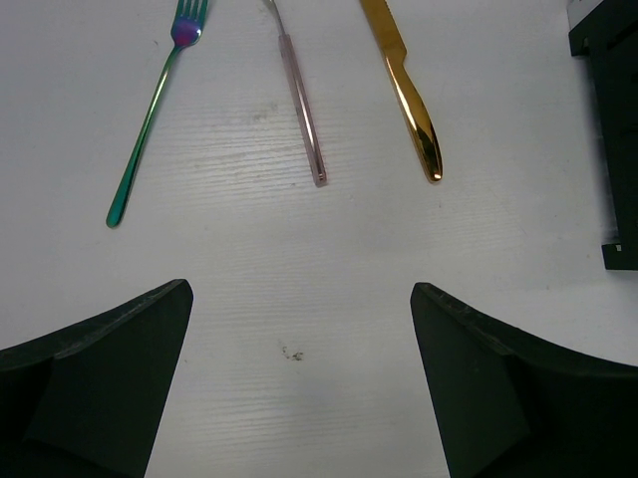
[request] Suppose the gold knife near [404, 84] is to be moved into the teal fork near [151, 114]'s column of the photo. Is the needed shift toward the right?
[reply] no
[request] Tracing a straight line with your finger from the pink handle near [301, 111] toward the teal fork near [151, 114], do you move right or left?
[reply] left
[request] Suppose the gold knife near [404, 84] gets packed so it sits right over the pink handle near [301, 111]. In the photo, does the gold knife near [404, 84] move right or left?
[reply] left
